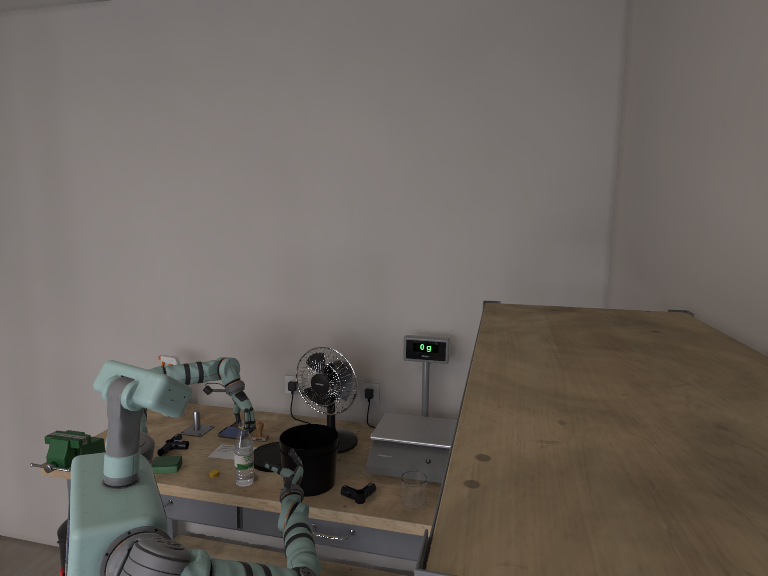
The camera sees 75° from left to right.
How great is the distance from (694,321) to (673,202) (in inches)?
13.87

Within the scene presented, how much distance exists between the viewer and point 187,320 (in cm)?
229.5

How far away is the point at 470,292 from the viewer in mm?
1971

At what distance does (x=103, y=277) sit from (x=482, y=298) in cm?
177.6

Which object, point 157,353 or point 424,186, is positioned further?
point 157,353

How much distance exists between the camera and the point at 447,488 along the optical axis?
36.1 centimetres

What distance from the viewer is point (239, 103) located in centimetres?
208.7

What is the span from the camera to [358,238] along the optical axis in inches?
80.64

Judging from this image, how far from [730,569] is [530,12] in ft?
6.29

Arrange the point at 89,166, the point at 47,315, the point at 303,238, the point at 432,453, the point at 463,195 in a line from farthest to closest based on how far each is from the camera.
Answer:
the point at 47,315 → the point at 89,166 → the point at 303,238 → the point at 463,195 → the point at 432,453

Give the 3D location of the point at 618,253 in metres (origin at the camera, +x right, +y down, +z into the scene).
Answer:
(0.802, -0.118, 1.700)

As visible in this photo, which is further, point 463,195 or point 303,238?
point 303,238

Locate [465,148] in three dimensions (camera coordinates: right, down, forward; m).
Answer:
(0.311, -0.533, 1.899)

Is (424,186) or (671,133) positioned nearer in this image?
(671,133)

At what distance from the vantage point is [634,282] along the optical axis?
1.48 m

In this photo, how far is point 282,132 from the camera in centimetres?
206.1

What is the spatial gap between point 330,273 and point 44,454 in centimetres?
189.2

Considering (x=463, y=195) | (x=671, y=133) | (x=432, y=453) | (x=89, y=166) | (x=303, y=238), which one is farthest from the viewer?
(x=89, y=166)

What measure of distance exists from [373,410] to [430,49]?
1.47m

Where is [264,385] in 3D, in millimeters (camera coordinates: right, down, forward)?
(-540, 441, 2248)

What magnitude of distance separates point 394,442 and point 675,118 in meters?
1.29

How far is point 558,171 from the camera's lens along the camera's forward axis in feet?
6.01

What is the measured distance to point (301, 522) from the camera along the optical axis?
121.7 centimetres
